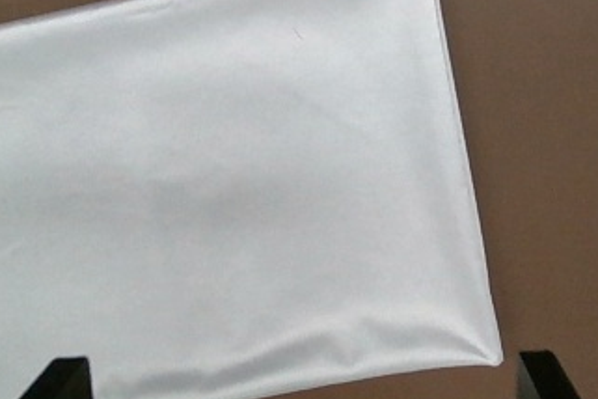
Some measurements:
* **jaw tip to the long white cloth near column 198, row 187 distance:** 436 mm
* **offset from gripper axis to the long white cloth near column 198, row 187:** left by 112 mm; down by 58 mm
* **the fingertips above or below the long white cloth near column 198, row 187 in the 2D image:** below
